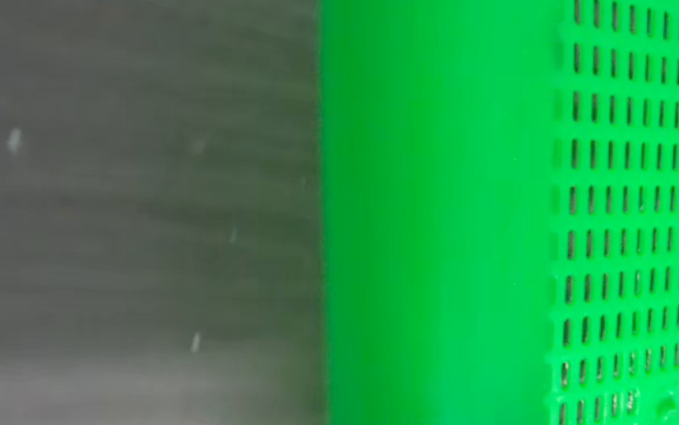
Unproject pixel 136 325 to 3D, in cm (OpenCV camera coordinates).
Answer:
(-4.9, 2.7, 14.6)

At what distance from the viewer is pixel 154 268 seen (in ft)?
0.480

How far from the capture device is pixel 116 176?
143mm

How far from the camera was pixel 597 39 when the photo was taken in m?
0.146

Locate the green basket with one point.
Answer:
(430, 214)

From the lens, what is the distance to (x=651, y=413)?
0.525ft

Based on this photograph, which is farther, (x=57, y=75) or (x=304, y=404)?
(x=304, y=404)

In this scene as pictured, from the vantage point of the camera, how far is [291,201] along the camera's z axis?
0.154 m

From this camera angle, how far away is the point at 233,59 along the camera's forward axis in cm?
14.8

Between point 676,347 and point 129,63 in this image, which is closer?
point 129,63

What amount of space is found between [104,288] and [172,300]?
1.5 centimetres

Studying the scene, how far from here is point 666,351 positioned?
161mm

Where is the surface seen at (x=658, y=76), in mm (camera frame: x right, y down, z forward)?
(95, -38, 153)

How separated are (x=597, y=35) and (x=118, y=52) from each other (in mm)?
121

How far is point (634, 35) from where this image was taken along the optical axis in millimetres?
150
